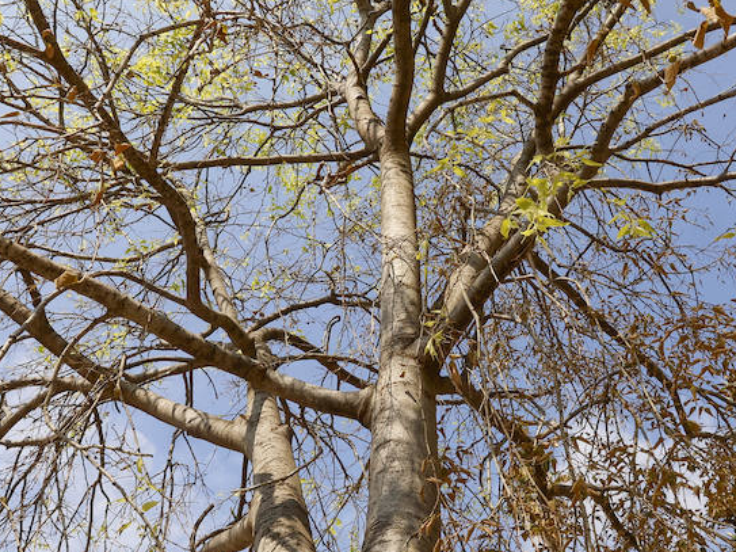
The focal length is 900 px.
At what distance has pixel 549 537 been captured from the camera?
2.61 meters

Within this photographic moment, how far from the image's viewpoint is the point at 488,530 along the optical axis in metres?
2.72

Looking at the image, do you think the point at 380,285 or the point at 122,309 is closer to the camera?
the point at 122,309

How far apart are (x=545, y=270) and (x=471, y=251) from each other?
2.48 ft

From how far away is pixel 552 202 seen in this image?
3043 mm

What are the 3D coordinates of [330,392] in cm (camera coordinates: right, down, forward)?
(-18, 55, 433)

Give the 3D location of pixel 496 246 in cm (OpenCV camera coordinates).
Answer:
(62, -15, 434)

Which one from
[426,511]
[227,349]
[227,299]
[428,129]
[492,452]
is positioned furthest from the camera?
[428,129]

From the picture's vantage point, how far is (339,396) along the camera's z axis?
4.33 m

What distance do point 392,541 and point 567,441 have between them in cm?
80

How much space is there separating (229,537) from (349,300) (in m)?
1.51

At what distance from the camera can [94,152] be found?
315 centimetres

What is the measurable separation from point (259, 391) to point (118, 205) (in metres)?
1.13

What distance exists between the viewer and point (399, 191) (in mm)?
4736

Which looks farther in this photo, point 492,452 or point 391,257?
point 391,257

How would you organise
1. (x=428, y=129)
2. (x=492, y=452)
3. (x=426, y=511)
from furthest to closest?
(x=428, y=129) > (x=426, y=511) > (x=492, y=452)

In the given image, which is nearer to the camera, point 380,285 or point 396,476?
point 396,476

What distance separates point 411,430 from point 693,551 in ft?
3.75

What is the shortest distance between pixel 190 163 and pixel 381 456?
235cm

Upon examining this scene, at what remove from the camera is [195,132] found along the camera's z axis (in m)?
5.54

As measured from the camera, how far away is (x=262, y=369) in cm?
419

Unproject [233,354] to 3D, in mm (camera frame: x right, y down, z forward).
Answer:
(-611, 350, 4131)

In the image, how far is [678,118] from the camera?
169 inches
